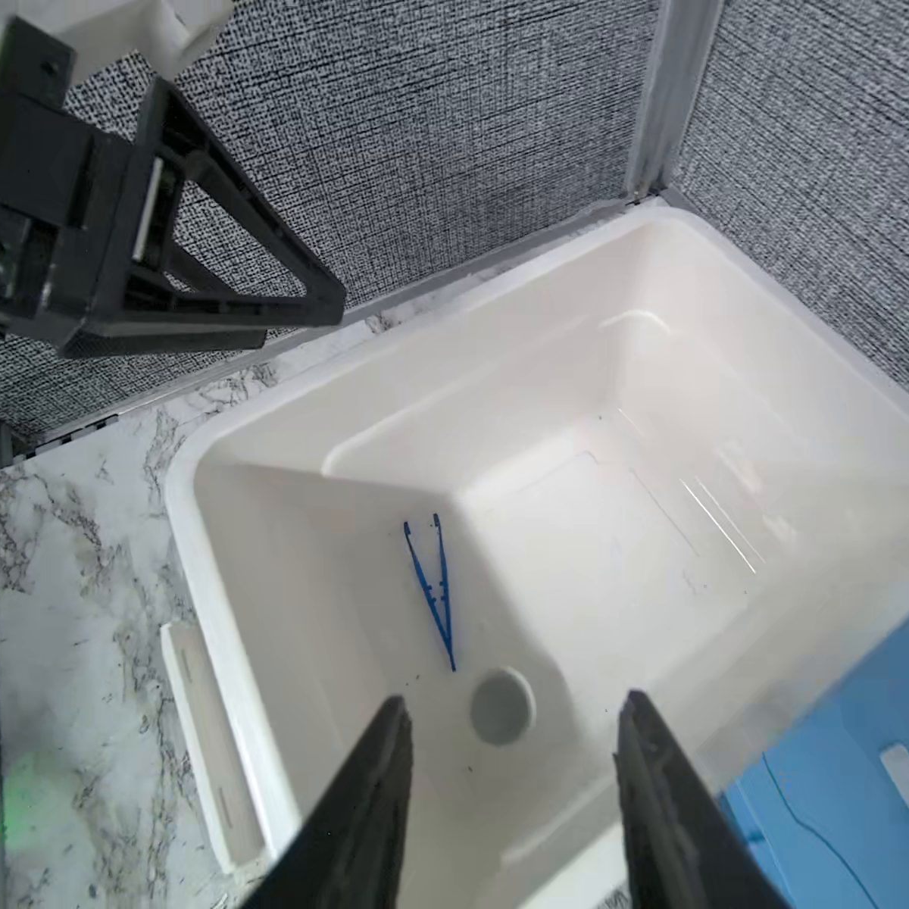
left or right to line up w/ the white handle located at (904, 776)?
Right

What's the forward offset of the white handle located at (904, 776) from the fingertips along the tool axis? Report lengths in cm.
About 13.1 cm

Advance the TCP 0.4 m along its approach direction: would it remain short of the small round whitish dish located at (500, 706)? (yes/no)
No

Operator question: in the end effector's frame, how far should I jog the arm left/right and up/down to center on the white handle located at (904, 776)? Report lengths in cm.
25.4 cm right, 23.5 cm down

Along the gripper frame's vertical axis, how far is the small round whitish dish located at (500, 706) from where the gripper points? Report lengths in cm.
21.9 cm down

